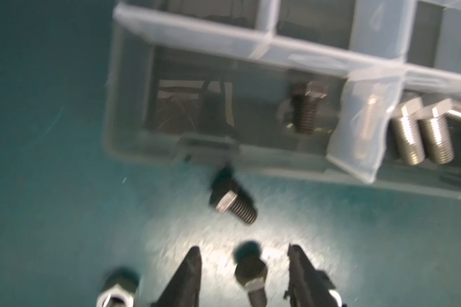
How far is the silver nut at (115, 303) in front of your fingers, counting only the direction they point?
around 0.038 m

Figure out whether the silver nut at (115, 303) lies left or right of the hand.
left

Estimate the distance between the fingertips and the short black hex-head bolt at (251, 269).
around 0.088 m

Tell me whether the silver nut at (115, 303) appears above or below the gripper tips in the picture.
below

